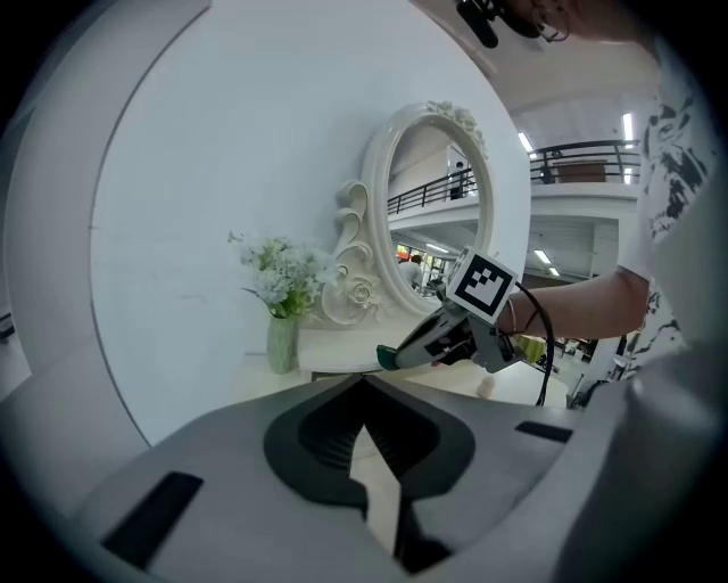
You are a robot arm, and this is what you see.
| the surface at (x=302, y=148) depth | 12.0 inches |
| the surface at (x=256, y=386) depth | 11.2 inches |
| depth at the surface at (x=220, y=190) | 10.4 inches |
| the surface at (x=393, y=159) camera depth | 13.2 inches |
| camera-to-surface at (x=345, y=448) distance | 3.2 inches |
